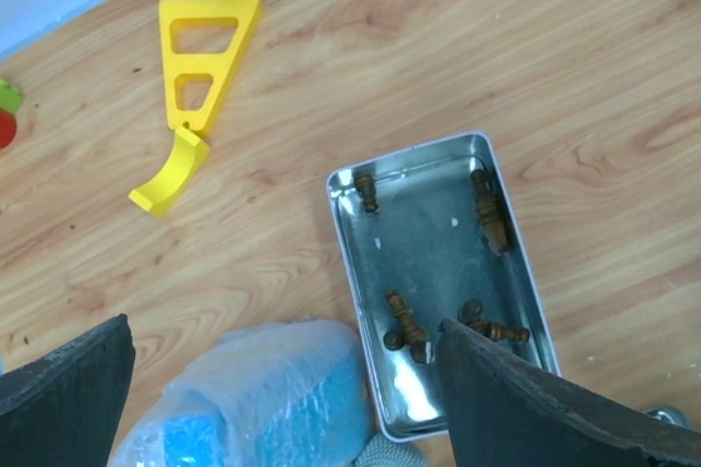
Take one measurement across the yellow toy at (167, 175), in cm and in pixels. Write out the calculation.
Actual span: about 7.4 cm
Opposite edges: (144, 208), (196, 135)
Span in the image = sqrt((196 - 144)^2 + (208 - 135)^2) = 90 px
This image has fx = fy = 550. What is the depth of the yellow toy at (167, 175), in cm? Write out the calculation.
Distance = focal length * actual span / span in the image = 550 * 7.4 / 90 = 45.2 cm
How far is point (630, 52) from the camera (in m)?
0.40
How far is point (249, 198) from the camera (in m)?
0.46
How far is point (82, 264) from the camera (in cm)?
48.7
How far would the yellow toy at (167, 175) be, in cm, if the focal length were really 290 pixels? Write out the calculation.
Distance = focal length * actual span / span in the image = 290 * 7.4 / 90 = 23.8 cm
